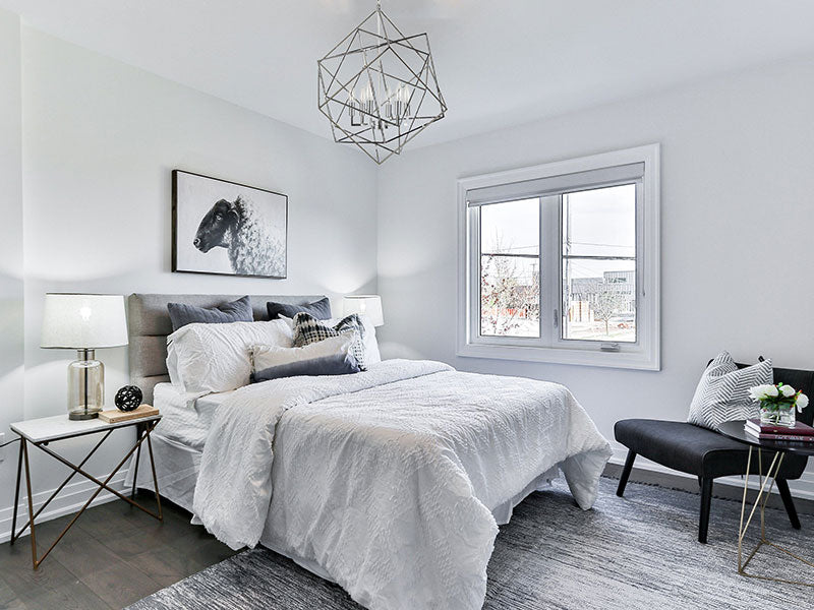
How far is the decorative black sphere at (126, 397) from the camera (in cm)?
250.4
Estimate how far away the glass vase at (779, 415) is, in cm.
211.7
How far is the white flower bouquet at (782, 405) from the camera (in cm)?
212.7
